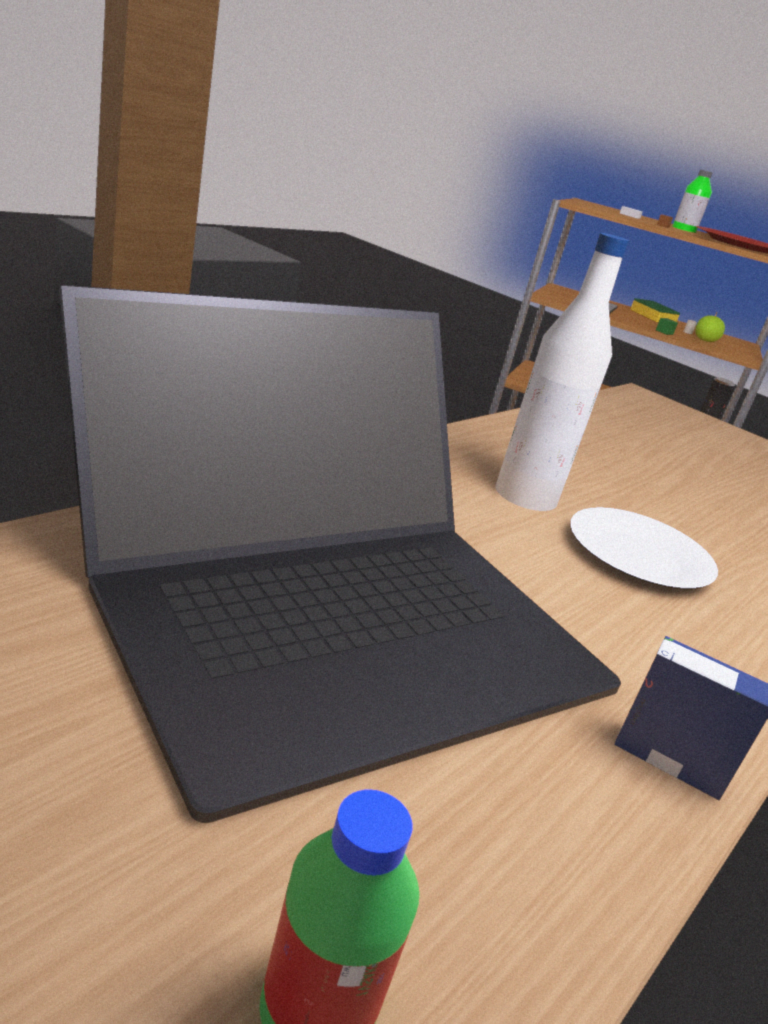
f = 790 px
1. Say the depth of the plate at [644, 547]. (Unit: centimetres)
87.1
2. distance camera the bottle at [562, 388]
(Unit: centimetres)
83.8
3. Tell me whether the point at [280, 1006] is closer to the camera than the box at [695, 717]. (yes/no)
yes
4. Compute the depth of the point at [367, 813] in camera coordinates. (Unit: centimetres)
31.0
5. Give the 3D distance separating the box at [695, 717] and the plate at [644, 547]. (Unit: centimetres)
35.9
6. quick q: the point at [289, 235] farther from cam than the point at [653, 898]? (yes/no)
yes
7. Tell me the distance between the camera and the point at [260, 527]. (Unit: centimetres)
67.2
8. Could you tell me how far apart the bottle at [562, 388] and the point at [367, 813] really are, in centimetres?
61.6
